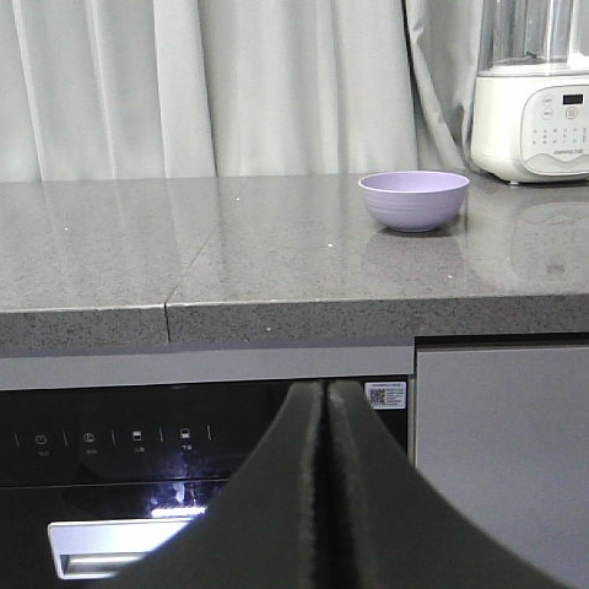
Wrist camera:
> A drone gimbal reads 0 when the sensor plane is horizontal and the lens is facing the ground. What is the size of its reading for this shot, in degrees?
69°
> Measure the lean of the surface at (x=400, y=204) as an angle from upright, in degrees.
23°
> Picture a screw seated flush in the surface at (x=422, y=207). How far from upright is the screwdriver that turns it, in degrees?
66°
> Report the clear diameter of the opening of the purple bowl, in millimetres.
125 mm
